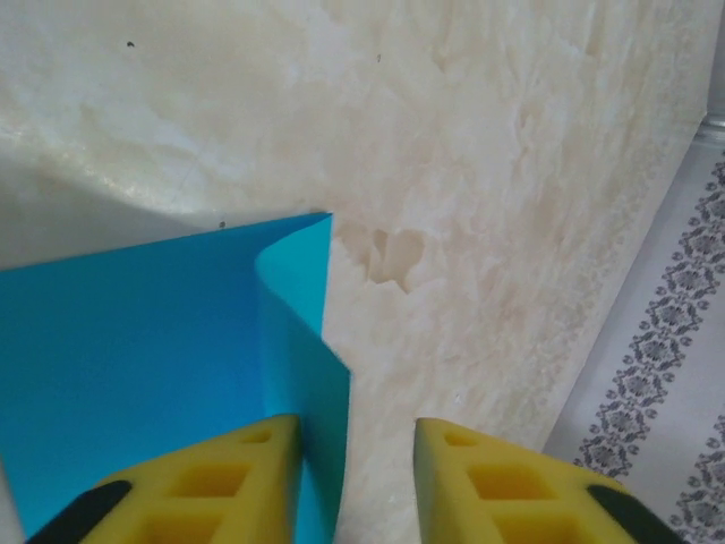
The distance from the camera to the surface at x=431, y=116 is seventeen centimetres.
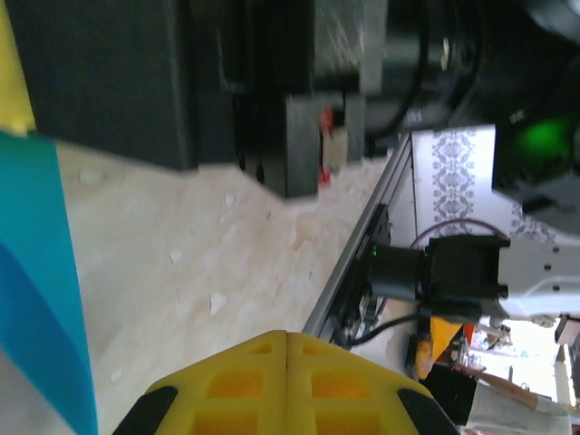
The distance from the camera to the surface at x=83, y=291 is thirteen centimetres.
